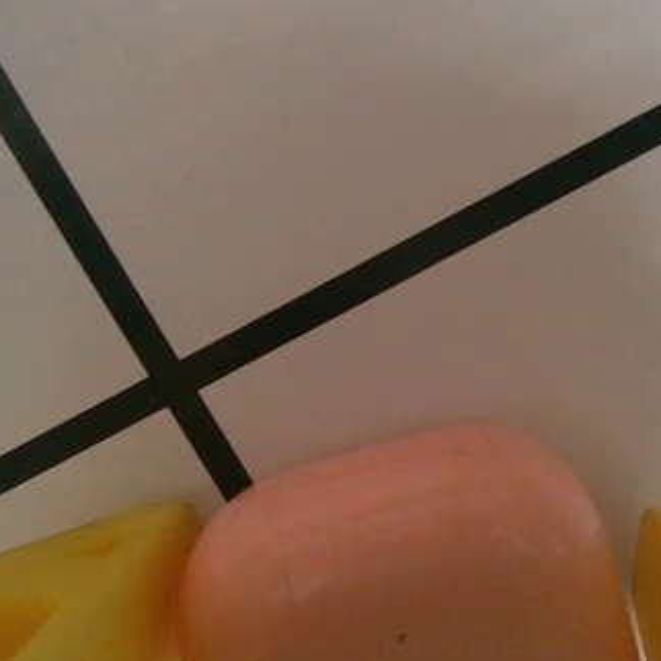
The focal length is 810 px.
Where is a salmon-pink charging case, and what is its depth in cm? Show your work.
Position in the image: (419, 586)
Edge pixels: (183, 582), (618, 582)
Span in the image = 618 - 183 = 435 px
True span ~ 4.2 cm
Depth = focal length * true span / span in the image = 810 * 4.2 / 435 = 7.8 cm
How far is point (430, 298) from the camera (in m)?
0.090
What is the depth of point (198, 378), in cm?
9.1
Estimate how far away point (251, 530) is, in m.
0.077
